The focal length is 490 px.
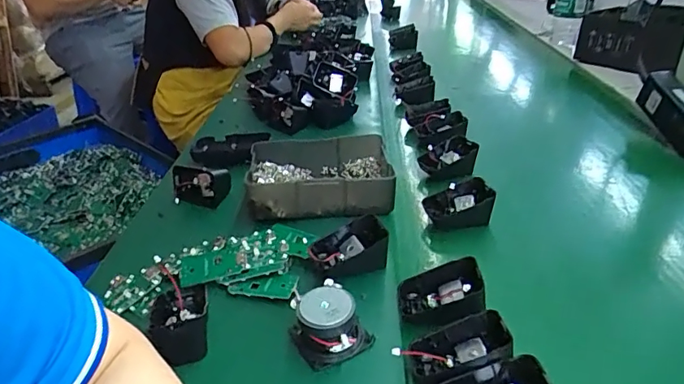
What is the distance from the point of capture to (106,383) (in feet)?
0.84

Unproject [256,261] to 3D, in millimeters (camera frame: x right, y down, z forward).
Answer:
(-80, 65, 452)

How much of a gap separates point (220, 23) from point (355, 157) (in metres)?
0.69

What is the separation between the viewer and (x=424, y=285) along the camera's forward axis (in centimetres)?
41.8

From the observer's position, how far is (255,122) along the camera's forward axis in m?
0.80

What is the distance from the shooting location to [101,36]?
5.558 feet

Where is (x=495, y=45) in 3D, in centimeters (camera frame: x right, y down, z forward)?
(45.9, -44.2, 146.8)

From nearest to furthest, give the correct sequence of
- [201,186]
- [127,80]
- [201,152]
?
[201,186] < [201,152] < [127,80]

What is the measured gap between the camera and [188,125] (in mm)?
1255

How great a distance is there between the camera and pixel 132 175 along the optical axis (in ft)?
3.71

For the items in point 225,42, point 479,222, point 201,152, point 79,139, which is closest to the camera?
point 479,222

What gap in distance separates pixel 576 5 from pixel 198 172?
0.97m

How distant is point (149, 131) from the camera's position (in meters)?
1.74

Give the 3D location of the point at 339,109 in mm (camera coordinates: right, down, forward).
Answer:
(-4, -131, 764)

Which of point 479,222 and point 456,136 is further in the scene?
point 456,136

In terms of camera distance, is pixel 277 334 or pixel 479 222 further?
pixel 479 222

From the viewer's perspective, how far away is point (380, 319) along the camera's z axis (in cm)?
41.4

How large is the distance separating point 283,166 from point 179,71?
0.81 m

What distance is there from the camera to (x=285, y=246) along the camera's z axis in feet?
1.52

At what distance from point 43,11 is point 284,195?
158.2 cm

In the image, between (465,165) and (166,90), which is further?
(166,90)

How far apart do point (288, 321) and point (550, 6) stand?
157.4 centimetres

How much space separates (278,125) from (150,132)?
116.4 centimetres
